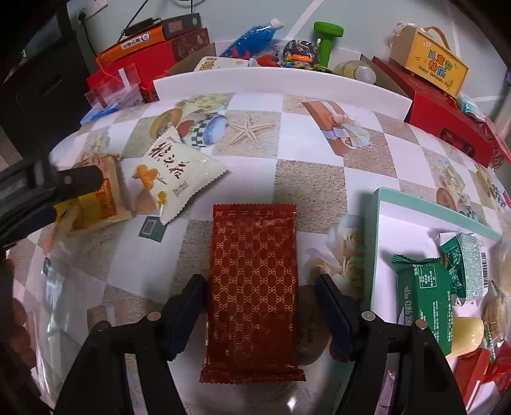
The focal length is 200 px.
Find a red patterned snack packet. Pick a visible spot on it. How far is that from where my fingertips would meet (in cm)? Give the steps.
Where the fingertips would meet: at (260, 279), depth ≈ 12.9 cm
Red patterned snack packet: at (254, 287), depth ≈ 11.2 cm
Ahead = object depth − fingertip depth = 11.2 − 12.9 = -1.7 cm
Right of the fingertips ≈ -0.4 cm
Down from the fingertips ≈ 0.0 cm
Straight-line distance = √(ahead² + right² + down²) = √((-1.7)² + (-0.4)² + 0.0²) = 1.7 cm
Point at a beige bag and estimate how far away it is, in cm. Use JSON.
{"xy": [105, 198], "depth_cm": 12.9}
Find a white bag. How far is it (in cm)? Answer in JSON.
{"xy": [176, 172], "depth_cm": 14.5}
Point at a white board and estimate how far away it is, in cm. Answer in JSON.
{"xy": [281, 83], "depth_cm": 21.7}
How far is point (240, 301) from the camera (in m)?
0.11
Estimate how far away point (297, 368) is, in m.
0.09
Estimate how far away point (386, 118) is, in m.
0.20
